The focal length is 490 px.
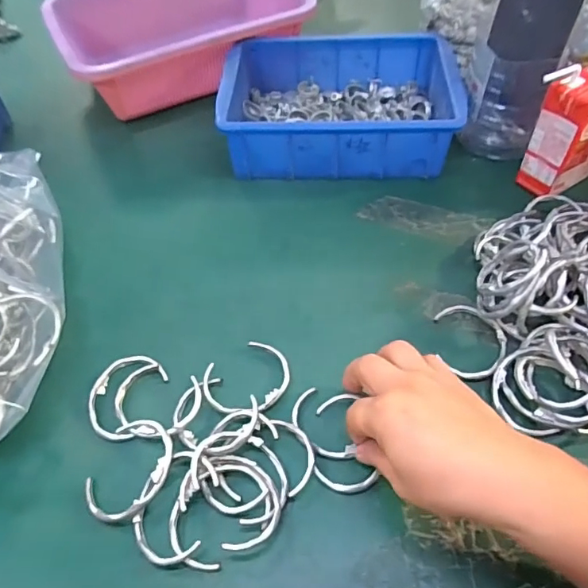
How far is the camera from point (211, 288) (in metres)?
0.439

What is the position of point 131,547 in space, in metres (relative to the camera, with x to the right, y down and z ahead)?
(-0.104, 0.162, 0.311)

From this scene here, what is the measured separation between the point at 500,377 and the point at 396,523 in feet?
0.428

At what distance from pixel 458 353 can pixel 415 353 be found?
0.278 ft

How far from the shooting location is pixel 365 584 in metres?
0.294

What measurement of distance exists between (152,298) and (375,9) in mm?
586

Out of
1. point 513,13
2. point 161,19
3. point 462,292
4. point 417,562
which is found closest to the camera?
point 417,562

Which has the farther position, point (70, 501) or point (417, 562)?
point (70, 501)

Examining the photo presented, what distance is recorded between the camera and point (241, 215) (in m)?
0.496

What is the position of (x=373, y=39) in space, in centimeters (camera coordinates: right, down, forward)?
(9.1, -28.9, 55.3)

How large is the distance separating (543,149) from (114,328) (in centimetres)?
42.1

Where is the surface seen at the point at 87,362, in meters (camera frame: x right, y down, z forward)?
(-0.167, 0.056, 0.394)

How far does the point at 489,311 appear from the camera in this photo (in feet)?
1.268

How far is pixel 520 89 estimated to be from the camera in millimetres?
488

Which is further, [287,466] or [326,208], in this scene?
[326,208]

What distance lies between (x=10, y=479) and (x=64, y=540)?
64mm

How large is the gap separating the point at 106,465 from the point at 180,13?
2.103 feet

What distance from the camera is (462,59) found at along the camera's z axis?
1.795 ft

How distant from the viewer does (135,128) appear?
1.944 ft

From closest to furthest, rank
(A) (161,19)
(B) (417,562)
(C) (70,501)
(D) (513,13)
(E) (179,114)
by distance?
(B) (417,562), (C) (70,501), (D) (513,13), (E) (179,114), (A) (161,19)

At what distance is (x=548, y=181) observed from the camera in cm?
46.6

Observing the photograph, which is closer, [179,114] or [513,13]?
[513,13]

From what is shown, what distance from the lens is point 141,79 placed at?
0.547m
